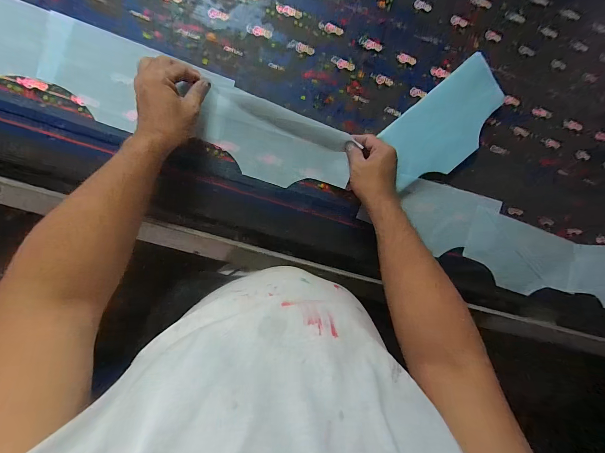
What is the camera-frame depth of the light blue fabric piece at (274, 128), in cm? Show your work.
Edges: (199, 116), (348, 175)
True size across the line of sight ≈ 27.8 cm
Apparent size = √((348 - 199)² + (175 - 116)²) = 160 px
Focal length ≈ 290 px
Distance from the camera = focal length · true size / apparent size = 290 · 27.8 / 160 = 50.4 cm
